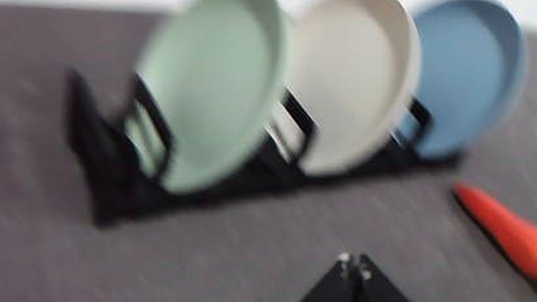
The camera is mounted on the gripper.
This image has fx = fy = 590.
forward reach from the jaw tips to the green plate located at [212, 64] (centimeters) ... 40.7
lateral correction for the green plate (centimeters; positive means right) ... -12.6
side offset from the gripper to the carrot (centimeters; use signs: + is right) ... 15.8
fingers to the carrot forward along the tool axis (centimeters) ... 37.0
